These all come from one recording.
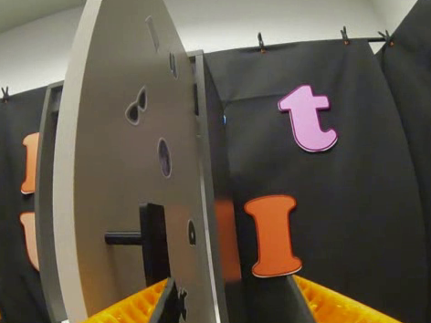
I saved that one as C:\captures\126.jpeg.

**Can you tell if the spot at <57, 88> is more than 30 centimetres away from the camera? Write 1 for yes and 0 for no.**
1

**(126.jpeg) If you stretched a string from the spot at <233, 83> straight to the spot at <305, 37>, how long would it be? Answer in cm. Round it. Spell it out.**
seventy-nine centimetres

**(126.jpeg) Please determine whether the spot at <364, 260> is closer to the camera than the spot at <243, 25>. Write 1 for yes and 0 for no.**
1

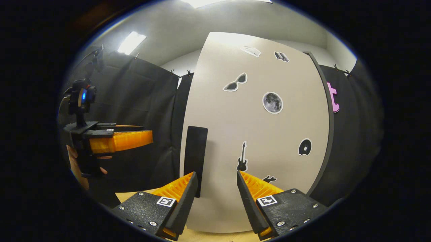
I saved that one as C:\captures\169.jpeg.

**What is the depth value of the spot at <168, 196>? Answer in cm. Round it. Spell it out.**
eight centimetres

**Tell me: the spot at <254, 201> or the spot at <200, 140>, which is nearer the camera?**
the spot at <254, 201>

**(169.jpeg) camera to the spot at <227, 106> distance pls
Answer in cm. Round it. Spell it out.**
eighteen centimetres

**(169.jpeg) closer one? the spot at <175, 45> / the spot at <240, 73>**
the spot at <240, 73>

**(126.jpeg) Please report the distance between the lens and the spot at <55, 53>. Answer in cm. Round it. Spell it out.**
one hundred forty-seven centimetres

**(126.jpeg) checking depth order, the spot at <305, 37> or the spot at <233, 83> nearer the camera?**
the spot at <233, 83>

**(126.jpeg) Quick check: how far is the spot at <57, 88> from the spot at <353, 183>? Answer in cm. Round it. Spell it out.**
eighty-three centimetres

